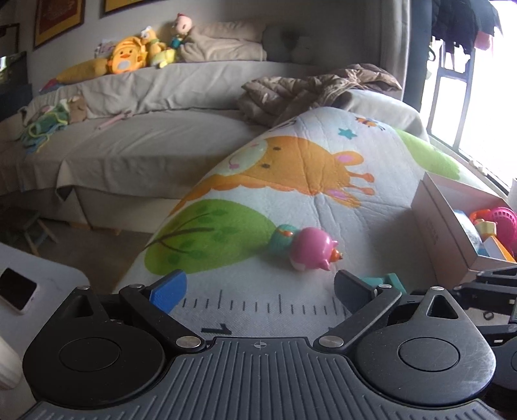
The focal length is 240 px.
Please state where the toy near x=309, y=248 is relative to the camera as three numbers (x, y, z) in millimeters, using axes x right, y up, z backward.
(47, -32, -218)

